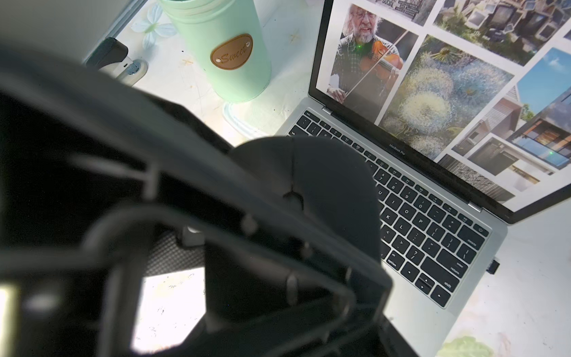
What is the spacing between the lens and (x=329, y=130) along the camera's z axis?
1.101ft

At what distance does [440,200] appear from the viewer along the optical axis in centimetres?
28.8

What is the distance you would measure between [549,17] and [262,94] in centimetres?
30.9

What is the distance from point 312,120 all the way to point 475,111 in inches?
7.49

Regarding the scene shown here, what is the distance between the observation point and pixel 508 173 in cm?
23.8

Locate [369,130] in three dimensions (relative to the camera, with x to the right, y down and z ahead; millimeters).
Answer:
(116, -61, 318)

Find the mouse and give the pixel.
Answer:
[327, 185]

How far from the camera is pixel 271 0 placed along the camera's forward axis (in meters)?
0.438

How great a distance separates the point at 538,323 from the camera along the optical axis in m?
0.244

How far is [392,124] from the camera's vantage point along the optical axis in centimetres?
29.0

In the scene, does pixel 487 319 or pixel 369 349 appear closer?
pixel 369 349

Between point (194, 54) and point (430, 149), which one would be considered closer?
point (430, 149)

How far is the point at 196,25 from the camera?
0.256 m

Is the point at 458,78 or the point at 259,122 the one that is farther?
the point at 259,122

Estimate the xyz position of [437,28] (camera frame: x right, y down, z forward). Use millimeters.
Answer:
(134, -123, 206)

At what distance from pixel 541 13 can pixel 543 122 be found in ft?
0.269

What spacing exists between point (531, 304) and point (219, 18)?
45.1 cm

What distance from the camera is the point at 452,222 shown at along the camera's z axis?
278 millimetres
